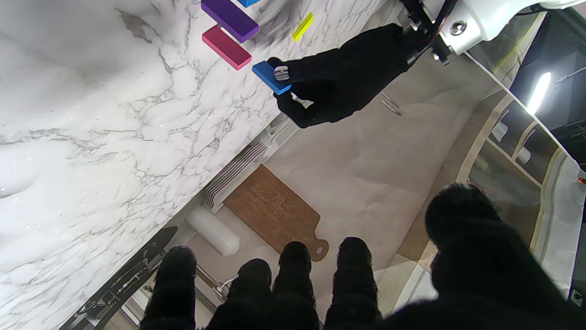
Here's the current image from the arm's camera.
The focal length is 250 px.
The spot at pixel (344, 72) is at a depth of 245 millimeters.
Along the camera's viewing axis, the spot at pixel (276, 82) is 265 millimeters out.
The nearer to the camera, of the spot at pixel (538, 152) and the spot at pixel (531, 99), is the spot at pixel (538, 152).
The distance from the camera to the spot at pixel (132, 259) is 591 millimeters.
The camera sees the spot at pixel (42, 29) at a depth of 121 millimeters.
